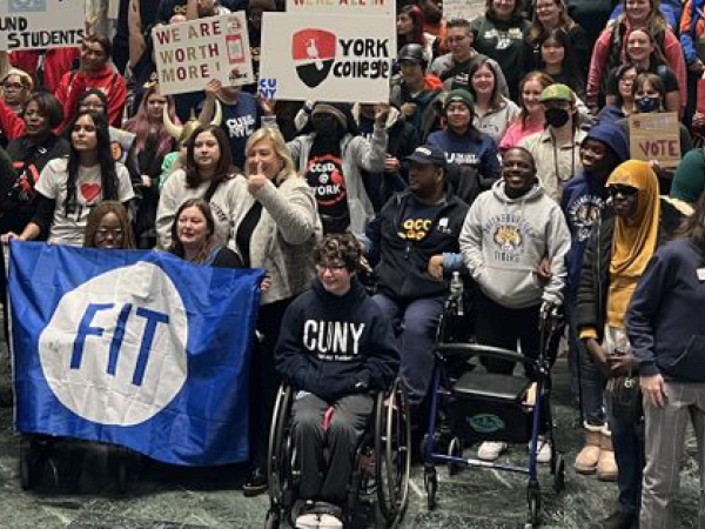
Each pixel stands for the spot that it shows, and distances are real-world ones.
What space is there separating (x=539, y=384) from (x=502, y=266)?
0.92m

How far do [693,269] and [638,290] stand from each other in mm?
255

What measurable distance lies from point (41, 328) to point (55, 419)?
490 millimetres

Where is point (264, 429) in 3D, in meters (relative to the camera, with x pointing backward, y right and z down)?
(-8.67, -0.46, 0.87)

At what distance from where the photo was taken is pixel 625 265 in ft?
25.8

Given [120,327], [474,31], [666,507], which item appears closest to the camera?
[666,507]

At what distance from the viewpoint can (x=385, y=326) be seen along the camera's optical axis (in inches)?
309

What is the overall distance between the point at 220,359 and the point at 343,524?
134 cm

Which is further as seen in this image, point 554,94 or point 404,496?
point 554,94

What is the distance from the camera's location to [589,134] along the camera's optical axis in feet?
29.5

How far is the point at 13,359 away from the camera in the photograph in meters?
8.79

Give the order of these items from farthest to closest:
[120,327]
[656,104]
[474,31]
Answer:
[474,31], [656,104], [120,327]

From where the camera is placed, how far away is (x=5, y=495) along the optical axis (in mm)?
8439

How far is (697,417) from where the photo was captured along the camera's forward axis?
23.7 ft

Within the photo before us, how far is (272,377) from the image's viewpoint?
8.65 m

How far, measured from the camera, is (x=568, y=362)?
10204mm

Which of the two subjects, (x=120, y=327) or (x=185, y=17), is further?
(x=185, y=17)

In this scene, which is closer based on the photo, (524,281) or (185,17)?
(524,281)

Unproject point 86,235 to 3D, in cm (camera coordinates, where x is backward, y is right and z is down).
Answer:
(-889, -144, -16)

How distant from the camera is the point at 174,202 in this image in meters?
9.14

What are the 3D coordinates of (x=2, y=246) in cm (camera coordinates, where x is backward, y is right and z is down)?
(-973, -208, -11)

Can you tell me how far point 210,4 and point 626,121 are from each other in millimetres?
4480

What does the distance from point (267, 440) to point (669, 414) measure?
7.94 feet
